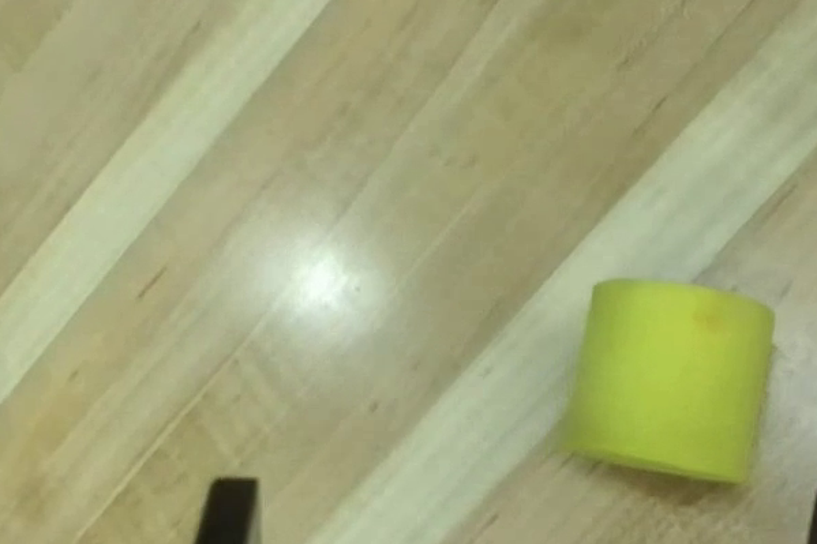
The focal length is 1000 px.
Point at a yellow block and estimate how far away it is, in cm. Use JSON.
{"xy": [675, 338], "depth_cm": 19.8}
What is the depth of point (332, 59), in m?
0.284
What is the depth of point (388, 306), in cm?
26.5
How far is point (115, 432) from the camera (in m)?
0.295
